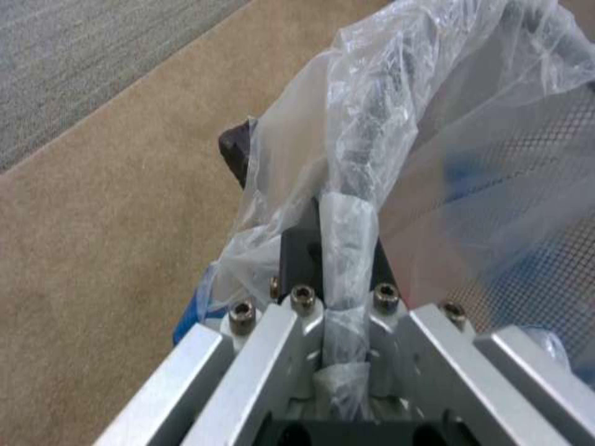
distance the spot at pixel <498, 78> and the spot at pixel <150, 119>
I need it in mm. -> Roughly 581 millimeters
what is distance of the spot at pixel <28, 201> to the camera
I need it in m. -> Roughly 0.440 meters
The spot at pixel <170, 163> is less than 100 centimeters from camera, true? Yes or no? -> Yes
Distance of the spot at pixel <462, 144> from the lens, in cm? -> Roughly 17.7 centimeters
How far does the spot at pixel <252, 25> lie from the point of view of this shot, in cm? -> Roughly 84.1 centimeters
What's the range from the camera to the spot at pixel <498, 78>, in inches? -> Roughly 6.0 inches
